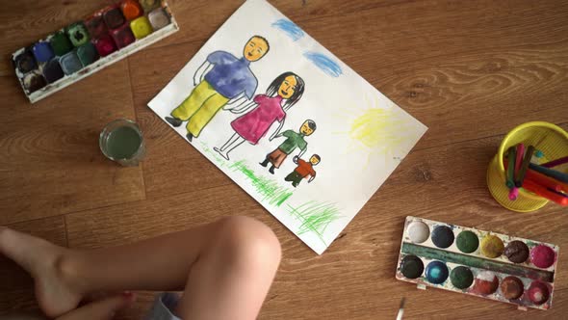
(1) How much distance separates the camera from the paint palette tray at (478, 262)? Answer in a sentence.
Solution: The distance between the lens and the paint palette tray at (478, 262) is 104.3 centimetres.
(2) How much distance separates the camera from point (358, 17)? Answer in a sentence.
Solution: The distance between the lens and point (358, 17) is 110.3 centimetres.
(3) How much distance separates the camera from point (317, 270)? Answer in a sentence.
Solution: The distance between the lens and point (317, 270) is 105.8 centimetres.
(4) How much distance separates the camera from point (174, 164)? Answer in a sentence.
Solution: The distance between the lens and point (174, 164) is 107.9 centimetres.
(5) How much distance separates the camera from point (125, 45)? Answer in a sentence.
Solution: The distance between the lens and point (125, 45) is 109.0 centimetres.
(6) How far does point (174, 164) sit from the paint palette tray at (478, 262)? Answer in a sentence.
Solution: The distance from the paint palette tray at (478, 262) to point (174, 164) is 42.3 centimetres.
